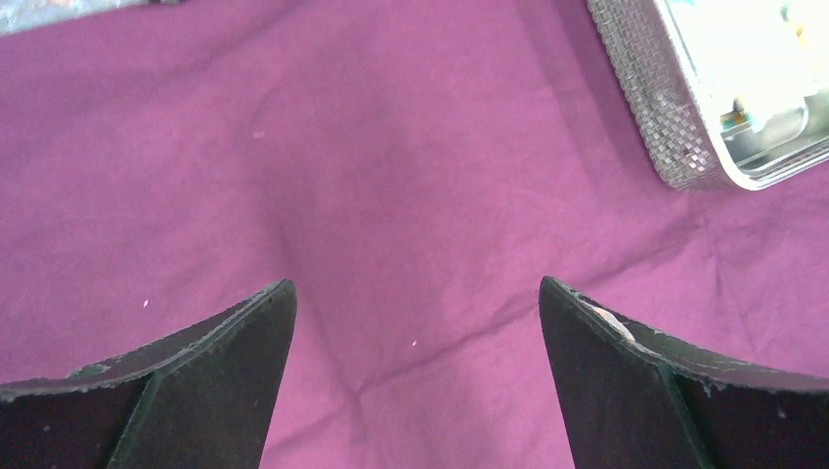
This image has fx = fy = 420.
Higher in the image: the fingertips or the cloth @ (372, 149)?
In the image, the cloth @ (372, 149) appears higher than the fingertips.

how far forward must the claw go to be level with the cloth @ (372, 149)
Looking down the gripper's axis, the fingertips are behind the cloth @ (372, 149) by 16.2 cm.

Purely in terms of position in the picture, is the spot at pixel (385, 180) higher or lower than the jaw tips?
In the picture, the spot at pixel (385, 180) appears higher than the jaw tips.

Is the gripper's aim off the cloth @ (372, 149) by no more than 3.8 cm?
No.

